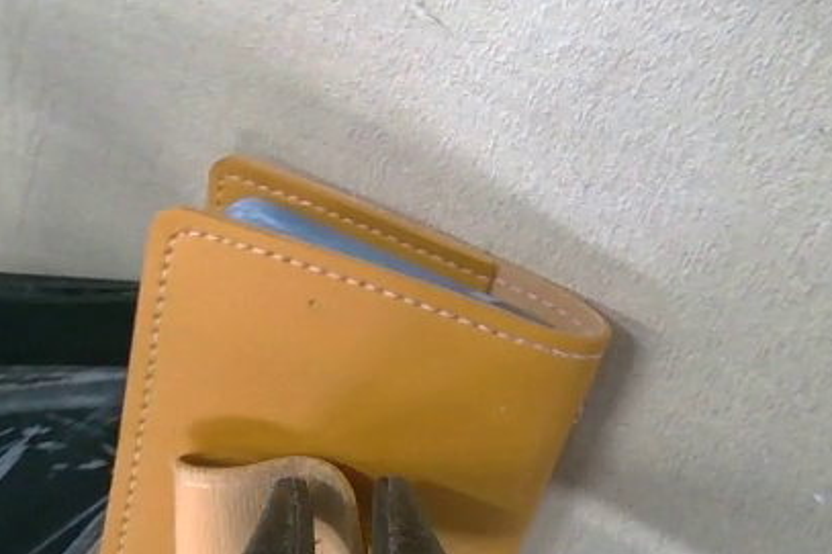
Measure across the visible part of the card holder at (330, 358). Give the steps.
Real size ≈ 7.2 cm
Edge pixels: (125, 398), (554, 463)
Apparent size = √((554 - 125)² + (463 - 398)²) = 434 px
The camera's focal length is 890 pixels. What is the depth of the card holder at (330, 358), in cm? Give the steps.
Depth = focal length × real size / apparent size = 890 × 7.2 / 434 = 14.8 cm
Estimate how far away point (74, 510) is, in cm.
16.6
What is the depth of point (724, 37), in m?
0.12
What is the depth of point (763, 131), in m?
0.12
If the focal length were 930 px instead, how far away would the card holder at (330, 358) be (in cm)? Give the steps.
Depth = focal length × real size / apparent size = 930 × 7.2 / 434 = 15.4 cm
